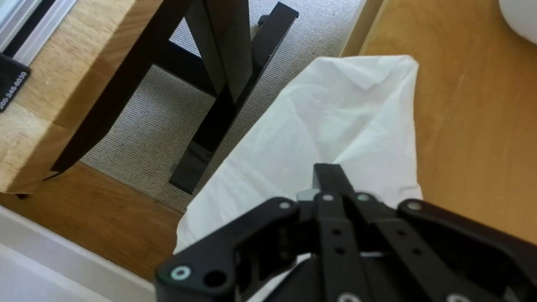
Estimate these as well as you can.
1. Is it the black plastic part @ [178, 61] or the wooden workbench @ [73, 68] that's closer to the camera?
the wooden workbench
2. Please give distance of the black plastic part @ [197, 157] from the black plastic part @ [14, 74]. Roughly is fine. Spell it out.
sixty-five centimetres
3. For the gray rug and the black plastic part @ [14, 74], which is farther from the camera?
the gray rug
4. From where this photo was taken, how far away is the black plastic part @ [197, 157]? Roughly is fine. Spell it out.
eighty-six centimetres
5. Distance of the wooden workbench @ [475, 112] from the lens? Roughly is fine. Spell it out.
twenty centimetres
